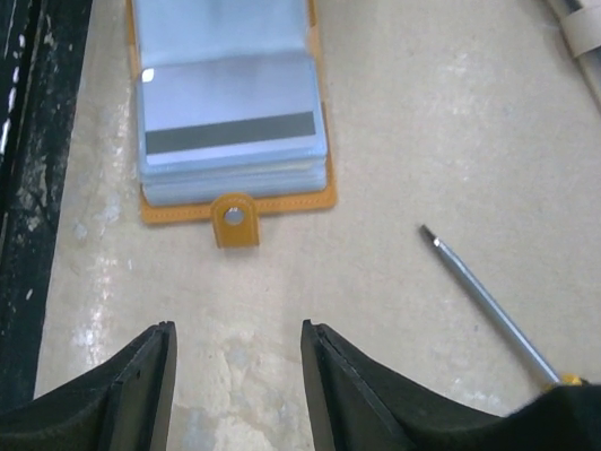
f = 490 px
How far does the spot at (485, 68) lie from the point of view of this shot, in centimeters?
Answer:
28.3 centimeters.
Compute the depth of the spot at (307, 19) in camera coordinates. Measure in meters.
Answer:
0.268 meters.
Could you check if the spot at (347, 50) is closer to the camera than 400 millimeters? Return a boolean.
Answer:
True
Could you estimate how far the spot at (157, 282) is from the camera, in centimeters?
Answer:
25.4 centimeters.
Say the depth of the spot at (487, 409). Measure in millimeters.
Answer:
257 millimeters.
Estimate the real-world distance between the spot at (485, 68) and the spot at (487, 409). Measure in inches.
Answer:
7.1 inches.
